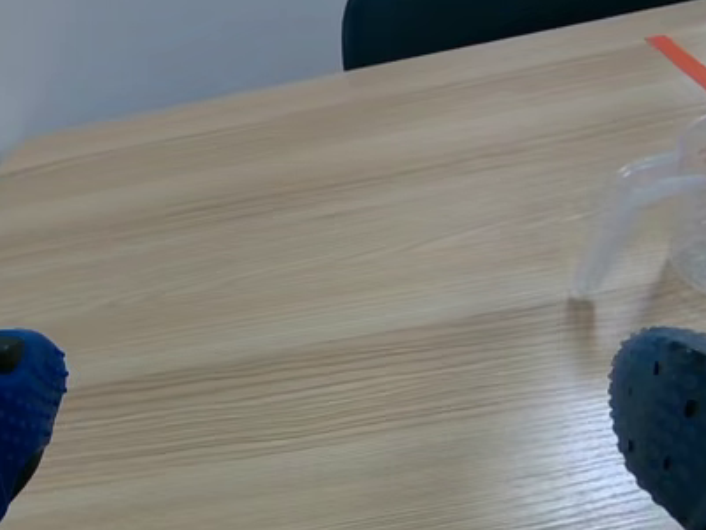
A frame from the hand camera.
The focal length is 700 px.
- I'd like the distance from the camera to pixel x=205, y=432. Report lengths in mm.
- 389 millimetres
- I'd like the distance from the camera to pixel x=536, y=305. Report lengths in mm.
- 444 millimetres
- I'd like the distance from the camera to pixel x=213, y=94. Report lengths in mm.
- 980 millimetres
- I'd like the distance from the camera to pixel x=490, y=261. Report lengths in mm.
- 483 millimetres
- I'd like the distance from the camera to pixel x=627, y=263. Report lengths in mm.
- 467 millimetres
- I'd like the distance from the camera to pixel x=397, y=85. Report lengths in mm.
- 704 millimetres
